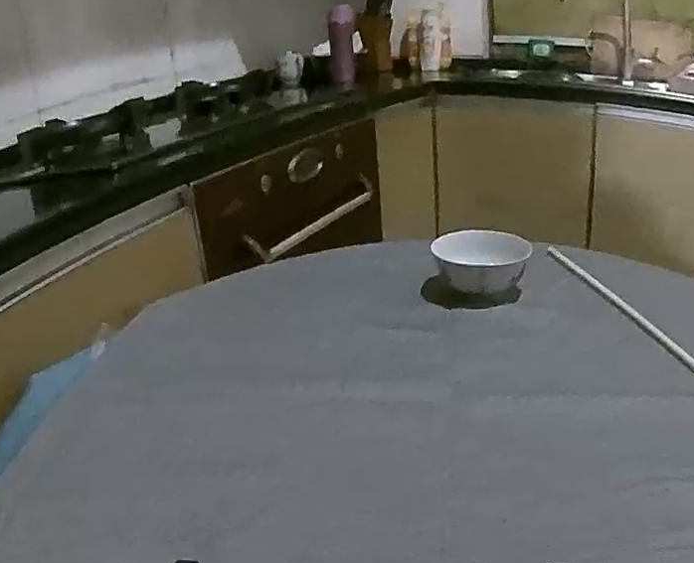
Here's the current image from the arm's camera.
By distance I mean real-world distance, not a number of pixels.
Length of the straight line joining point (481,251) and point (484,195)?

96.2 centimeters

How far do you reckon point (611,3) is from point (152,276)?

180.0 centimeters

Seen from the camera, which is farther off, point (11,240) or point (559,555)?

point (11,240)

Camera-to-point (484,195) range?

164.6 centimeters

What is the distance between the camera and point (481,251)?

73.0 centimeters

